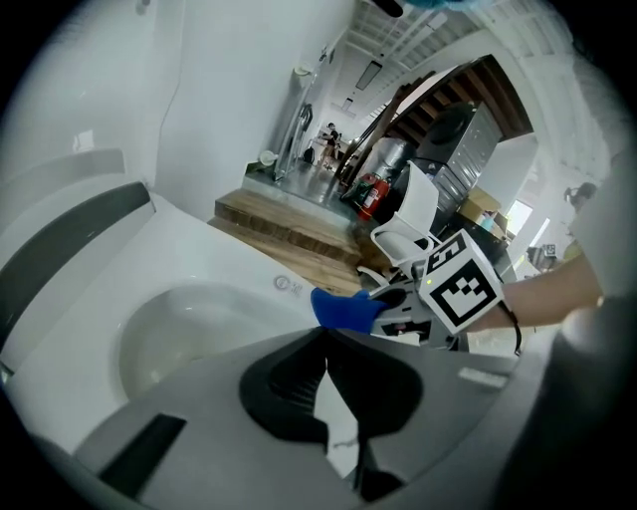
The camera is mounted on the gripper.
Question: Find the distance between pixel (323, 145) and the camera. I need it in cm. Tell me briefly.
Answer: Looking through the camera, pixel (323, 145) is about 392.8 centimeters away.

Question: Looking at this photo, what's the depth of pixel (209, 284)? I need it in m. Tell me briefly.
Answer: Pixel (209, 284) is at a depth of 0.198 meters.

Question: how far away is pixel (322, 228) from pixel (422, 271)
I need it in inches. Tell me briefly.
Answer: As the crow flies, pixel (422, 271) to pixel (322, 228) is 38.8 inches.

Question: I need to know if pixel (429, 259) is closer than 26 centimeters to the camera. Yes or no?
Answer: yes

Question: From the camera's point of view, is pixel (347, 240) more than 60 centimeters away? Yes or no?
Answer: yes

